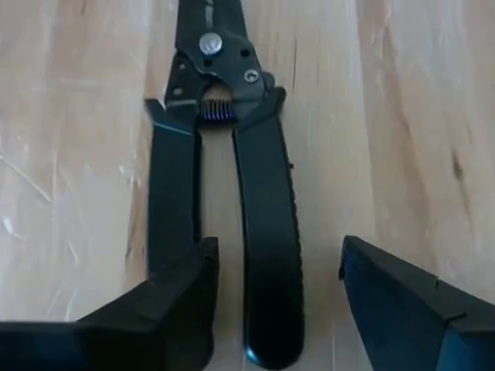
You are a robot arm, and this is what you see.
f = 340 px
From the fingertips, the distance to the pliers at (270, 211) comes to 0.6 in.
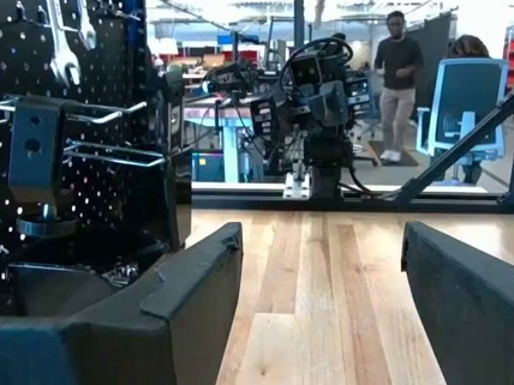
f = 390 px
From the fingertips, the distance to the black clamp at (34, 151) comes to 8.8 in.
